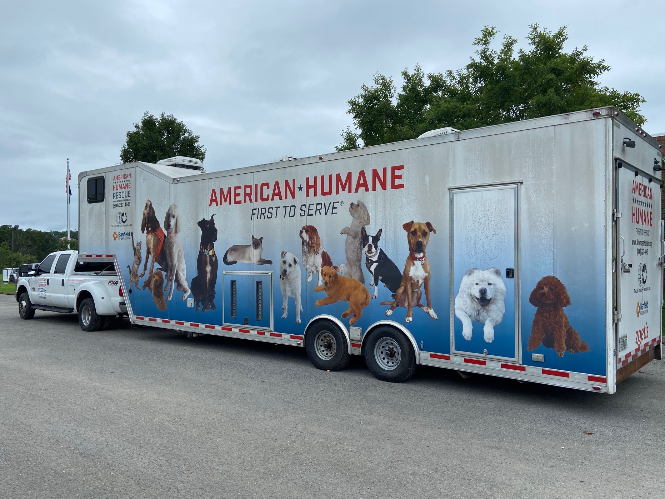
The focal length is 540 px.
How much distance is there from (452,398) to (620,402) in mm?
2015

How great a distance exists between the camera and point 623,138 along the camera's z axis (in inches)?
237

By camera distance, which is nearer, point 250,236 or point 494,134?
point 494,134

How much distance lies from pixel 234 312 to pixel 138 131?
1868cm

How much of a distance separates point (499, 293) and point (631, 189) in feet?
6.35

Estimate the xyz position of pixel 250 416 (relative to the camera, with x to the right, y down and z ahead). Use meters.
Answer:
(-0.91, 1.86, 5.97)

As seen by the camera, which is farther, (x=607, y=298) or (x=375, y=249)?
(x=375, y=249)

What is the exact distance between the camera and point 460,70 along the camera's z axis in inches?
725

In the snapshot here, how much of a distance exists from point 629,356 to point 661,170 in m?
2.76

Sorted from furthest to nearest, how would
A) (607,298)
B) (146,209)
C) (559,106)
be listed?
(559,106) → (146,209) → (607,298)

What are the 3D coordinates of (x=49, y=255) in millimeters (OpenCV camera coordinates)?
(-8116, 175, 15479)

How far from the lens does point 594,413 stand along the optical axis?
6115 mm

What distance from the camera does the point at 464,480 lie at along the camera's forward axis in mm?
4234

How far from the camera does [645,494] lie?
401 cm

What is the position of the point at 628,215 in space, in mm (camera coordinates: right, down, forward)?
(3395, -394, 6176)

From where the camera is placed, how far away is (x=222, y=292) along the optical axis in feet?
31.8

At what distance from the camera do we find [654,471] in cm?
445

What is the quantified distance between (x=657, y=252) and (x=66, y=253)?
13569 mm

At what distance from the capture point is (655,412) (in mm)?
6115

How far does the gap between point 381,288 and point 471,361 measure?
1610 millimetres

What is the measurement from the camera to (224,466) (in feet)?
14.8

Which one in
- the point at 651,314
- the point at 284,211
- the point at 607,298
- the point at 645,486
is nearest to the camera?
the point at 645,486

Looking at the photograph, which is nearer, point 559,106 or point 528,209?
point 528,209
